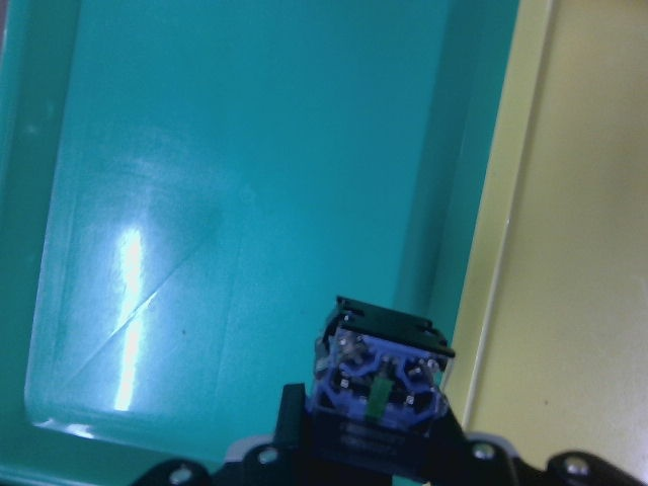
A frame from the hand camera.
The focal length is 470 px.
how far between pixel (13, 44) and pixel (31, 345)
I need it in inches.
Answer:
Best guess: 6.2 in.
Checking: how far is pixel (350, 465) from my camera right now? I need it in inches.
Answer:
That's 4.7 in.
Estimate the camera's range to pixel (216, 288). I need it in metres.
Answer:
Pixel (216, 288) sits about 0.254 m away.
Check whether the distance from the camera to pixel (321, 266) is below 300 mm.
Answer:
yes
